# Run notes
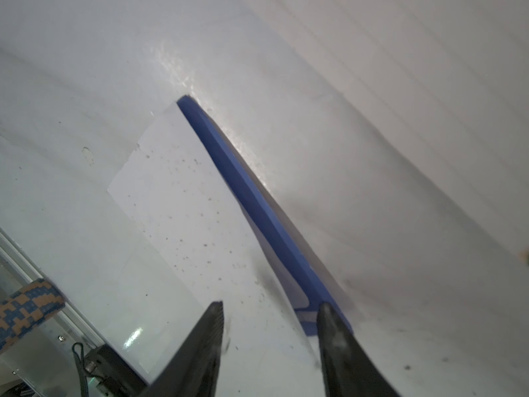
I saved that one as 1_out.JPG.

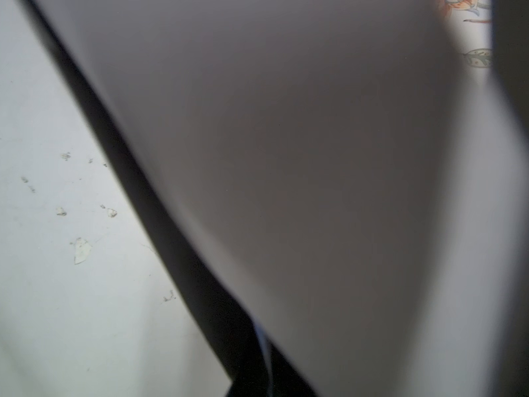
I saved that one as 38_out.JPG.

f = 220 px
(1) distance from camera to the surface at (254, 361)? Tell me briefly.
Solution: 67 millimeters.
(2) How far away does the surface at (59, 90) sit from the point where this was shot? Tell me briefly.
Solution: About 130 millimeters.
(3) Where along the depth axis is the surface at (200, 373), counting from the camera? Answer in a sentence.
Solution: The camera is 171 millimeters from the surface at (200, 373).
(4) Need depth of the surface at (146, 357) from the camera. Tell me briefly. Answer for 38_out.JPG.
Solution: Maybe 149 millimeters.
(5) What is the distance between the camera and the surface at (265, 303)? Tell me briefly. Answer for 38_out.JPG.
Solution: Roughly 117 millimeters from the viewpoint.
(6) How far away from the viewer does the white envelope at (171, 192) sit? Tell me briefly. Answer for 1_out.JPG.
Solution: Looks like 118 millimeters.
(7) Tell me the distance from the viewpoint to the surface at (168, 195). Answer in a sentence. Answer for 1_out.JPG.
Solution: I'd estimate 120 millimeters.
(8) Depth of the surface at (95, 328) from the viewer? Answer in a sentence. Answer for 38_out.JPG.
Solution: It's roughly 133 millimeters from the lens.
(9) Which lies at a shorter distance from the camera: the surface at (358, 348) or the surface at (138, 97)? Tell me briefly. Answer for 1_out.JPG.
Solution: Going with the surface at (358, 348).
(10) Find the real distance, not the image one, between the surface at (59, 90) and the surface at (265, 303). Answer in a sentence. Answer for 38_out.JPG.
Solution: They're about 164 millimeters apart.
